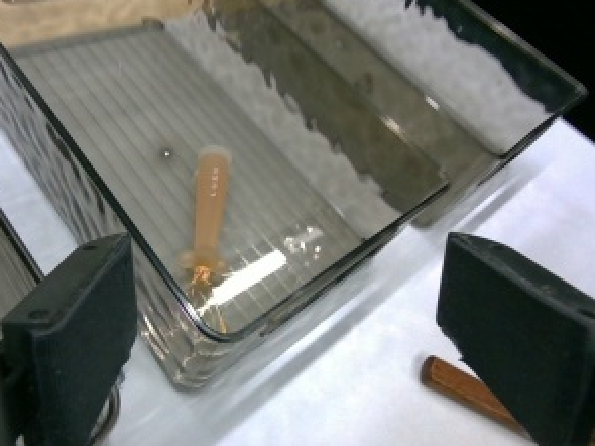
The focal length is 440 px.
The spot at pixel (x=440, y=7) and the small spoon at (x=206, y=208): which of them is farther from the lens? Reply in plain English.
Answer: The spot at pixel (x=440, y=7), I'd say.
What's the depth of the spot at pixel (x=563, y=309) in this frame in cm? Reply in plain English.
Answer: It's about 7.1 centimeters away.
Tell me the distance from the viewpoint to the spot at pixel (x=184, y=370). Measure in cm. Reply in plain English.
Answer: Maybe 17.5 centimeters.
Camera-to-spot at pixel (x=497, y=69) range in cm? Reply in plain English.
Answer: Approximately 38.1 centimeters.
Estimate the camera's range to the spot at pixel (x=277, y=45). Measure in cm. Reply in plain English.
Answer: It's 26.9 centimeters away.
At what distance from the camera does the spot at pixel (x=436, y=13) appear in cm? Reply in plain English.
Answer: Maybe 39.3 centimeters.
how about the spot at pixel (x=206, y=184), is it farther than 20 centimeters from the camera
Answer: Yes
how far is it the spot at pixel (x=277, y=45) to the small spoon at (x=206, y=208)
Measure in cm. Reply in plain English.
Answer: 11.1 centimeters or so.
